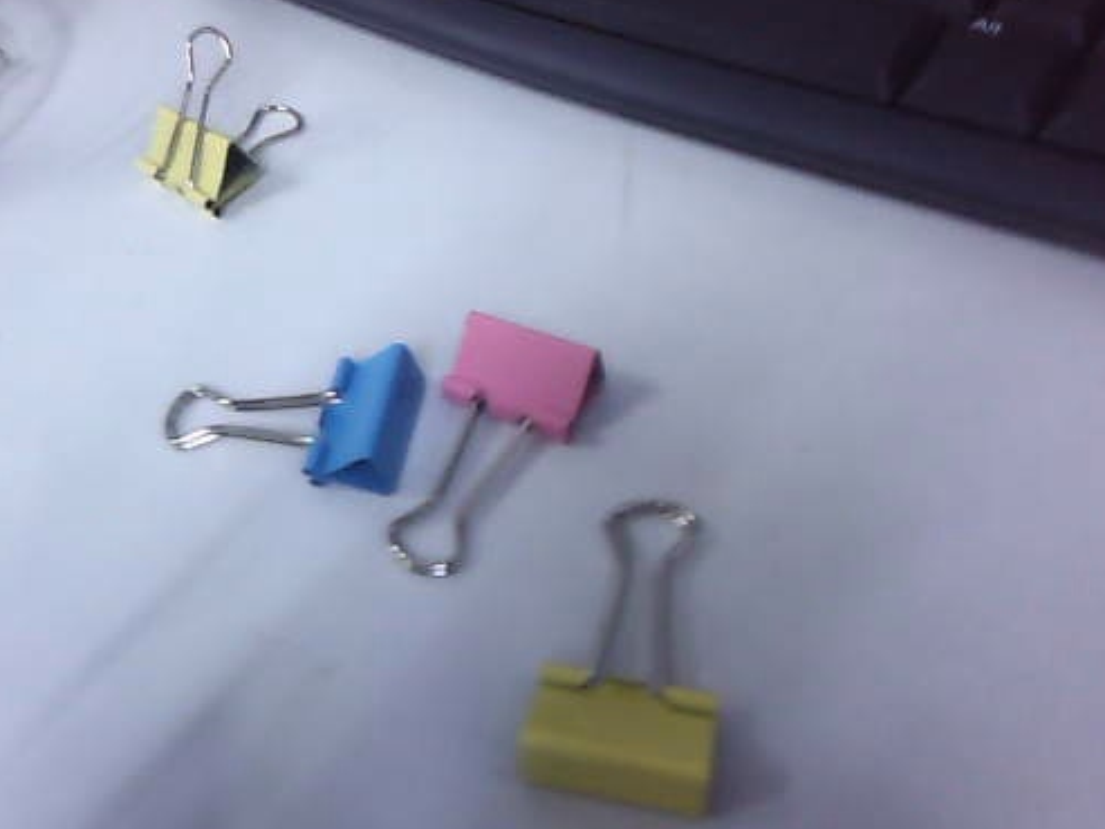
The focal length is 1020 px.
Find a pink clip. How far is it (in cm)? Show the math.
Location: (530, 375)
Edges: (460, 351), (586, 398)
Apparent span = √((586 − 460)² + (398 − 351)²) = 134 px
True span ≈ 2.5 cm
Distance from the camera = focal length × true span ÷ apparent span = 1020 × 2.5 ÷ 134 = 19.0 cm
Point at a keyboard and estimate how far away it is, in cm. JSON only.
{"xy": [942, 68], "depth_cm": 18.2}
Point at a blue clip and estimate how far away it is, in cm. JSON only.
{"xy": [370, 404], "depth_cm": 17.9}
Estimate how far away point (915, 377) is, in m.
0.173
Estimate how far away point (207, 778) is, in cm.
15.6
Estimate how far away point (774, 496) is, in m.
0.165
